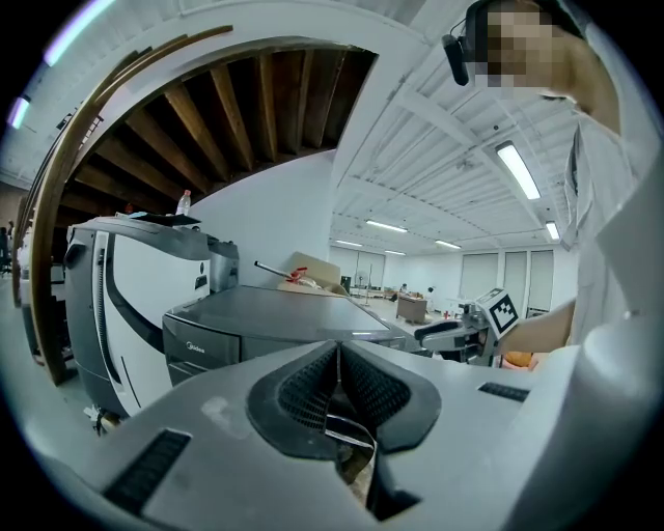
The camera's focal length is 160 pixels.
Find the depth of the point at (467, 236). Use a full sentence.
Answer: Relative to the camera, the point at (467, 236) sits at a depth of 3.70 meters.
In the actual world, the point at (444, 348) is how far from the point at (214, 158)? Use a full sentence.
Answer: Going straight from the point at (444, 348) to the point at (214, 158) covers 1.79 meters.
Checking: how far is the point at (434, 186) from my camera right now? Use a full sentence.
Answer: The point at (434, 186) has a depth from the camera of 2.17 meters.
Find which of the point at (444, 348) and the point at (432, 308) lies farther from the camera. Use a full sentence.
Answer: Of the two, the point at (444, 348) and the point at (432, 308), the farther is the point at (432, 308).
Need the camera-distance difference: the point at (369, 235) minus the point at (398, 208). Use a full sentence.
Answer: The extra depth of the point at (369, 235) over the point at (398, 208) is 1.54 meters.
